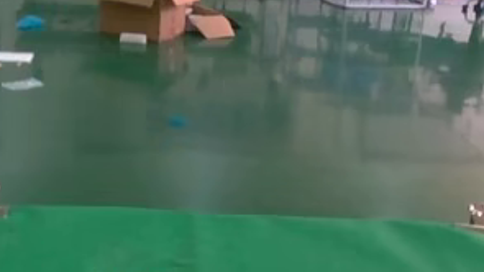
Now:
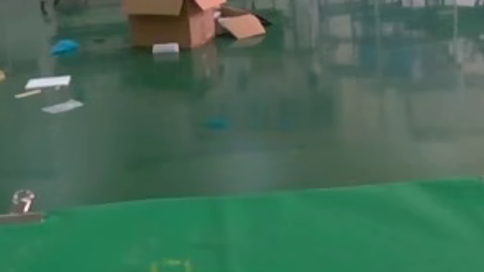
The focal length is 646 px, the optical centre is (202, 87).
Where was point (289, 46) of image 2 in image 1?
[254, 52]
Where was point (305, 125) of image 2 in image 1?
[264, 134]
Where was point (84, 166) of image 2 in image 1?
[37, 148]
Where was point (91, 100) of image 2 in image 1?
[51, 81]
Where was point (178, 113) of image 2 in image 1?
[138, 106]
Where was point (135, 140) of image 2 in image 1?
[92, 127]
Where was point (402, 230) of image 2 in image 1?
[374, 271]
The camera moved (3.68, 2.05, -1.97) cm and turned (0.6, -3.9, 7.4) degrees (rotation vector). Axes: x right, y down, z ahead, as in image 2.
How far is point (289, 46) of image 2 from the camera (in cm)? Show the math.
Match in image 1: (254, 52)
Lens distortion: small
Without the rotation = (254, 52) rotated by (-0.6, 3.9, -7.4) degrees = (294, 49)
Disparity in x = 294 - 289 = 5 px, too small to triangulate
Depth ≈ 451.4 cm
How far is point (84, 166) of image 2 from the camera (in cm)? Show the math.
Match in image 1: (37, 148)
Lens distortion: small
Without the rotation = (37, 148) rotated by (-0.6, 3.9, -7.4) degrees = (92, 172)
Disparity in x = 92 - 84 = 8 px, too small to triangulate
Depth ≈ 281.4 cm
